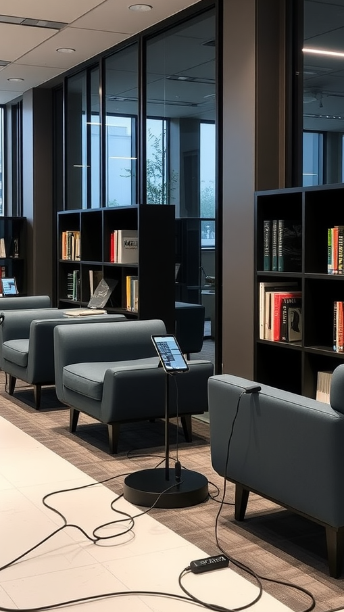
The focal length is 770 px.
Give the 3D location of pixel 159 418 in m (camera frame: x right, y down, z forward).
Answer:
(-0.08, 0.72, 4.94)

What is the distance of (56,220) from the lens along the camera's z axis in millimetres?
9813

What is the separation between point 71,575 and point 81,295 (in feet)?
16.2

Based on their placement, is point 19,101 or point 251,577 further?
point 19,101

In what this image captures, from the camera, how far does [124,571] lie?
3020 mm

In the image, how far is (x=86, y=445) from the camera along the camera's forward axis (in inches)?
195

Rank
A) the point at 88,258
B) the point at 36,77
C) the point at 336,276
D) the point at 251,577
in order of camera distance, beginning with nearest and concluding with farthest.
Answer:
the point at 251,577, the point at 336,276, the point at 88,258, the point at 36,77

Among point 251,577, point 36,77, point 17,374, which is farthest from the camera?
point 36,77

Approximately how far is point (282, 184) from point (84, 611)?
3.52 meters

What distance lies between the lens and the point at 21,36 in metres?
7.18

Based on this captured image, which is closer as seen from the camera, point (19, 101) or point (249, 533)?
point (249, 533)

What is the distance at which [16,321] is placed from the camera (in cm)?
690

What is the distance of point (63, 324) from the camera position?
19.7 feet

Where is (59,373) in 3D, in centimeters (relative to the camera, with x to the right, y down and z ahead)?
(-78, 47, 539)

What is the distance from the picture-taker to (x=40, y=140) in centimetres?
980

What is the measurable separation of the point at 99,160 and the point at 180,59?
80.4 inches

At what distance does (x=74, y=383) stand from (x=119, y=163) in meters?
3.39

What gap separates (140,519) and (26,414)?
250 centimetres

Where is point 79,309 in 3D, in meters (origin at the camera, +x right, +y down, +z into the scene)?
(-0.82, 0.03, 6.84)

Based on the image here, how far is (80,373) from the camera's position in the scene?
5039 mm

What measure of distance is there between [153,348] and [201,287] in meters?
0.95

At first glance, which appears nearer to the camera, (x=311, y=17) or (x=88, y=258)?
(x=311, y=17)

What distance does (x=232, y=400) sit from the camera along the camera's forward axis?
11.1ft
